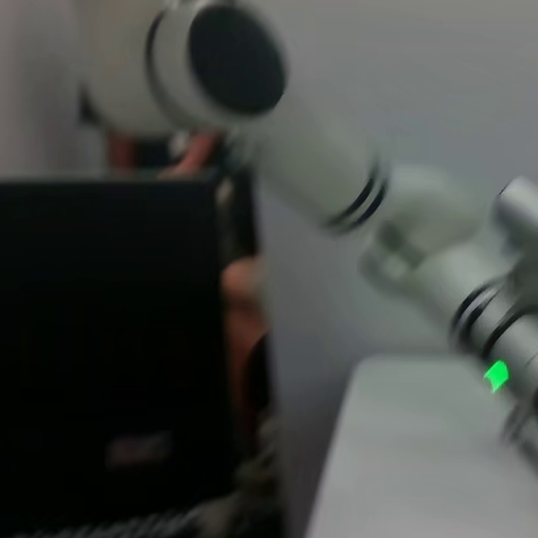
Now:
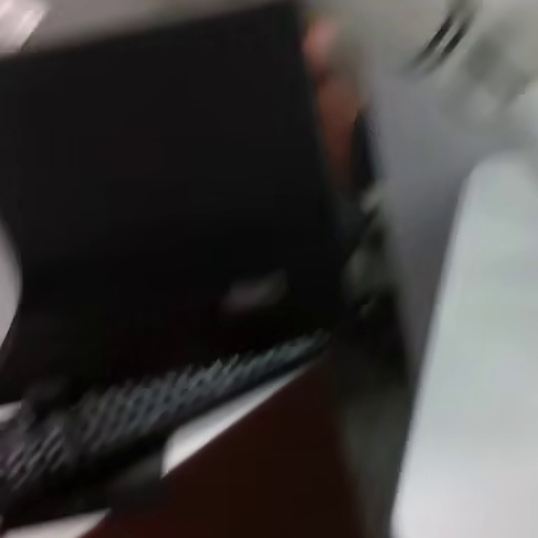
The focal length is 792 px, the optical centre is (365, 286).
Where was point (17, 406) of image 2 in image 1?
out of view
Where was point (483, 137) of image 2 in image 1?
[377, 326]
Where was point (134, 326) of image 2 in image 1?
[7, 470]
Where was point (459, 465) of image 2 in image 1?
out of view
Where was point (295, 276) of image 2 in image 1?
[186, 433]
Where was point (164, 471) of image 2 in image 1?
out of view
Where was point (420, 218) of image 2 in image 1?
[312, 401]
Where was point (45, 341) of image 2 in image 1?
out of view
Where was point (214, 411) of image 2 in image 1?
out of view
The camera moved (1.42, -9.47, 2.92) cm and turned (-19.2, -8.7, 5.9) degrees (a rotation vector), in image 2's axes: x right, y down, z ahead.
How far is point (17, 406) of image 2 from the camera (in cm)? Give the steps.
Same point in image 1: out of view, so can't triangulate
Depth ≈ 78.6 cm
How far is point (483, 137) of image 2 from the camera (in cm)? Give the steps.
Same point in image 1: (377, 326)
Lens distortion: small
Without the rotation = (377, 326) rotated by (19.2, 8.7, -5.9) degrees = (492, 45)
Parallax in y = 45 - 137 = -92 px
Pixels from centre = 45 - 286 = -241 px
Depth = (focal length * move down - pixels from centre * move ahead) / parallax = (792 * (-9.47) - (-241) * 2.92) / (-92) = (-7500.24 - (-703.72)) / (-92) = -6796.52 / (-92) = 73.9 cm
